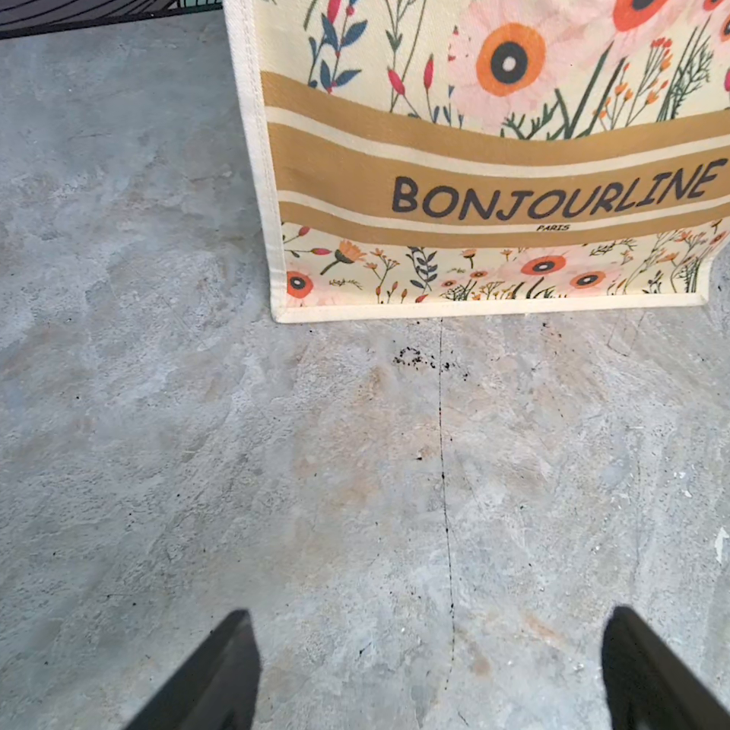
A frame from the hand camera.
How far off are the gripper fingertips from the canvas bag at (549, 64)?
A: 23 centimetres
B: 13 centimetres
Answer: A
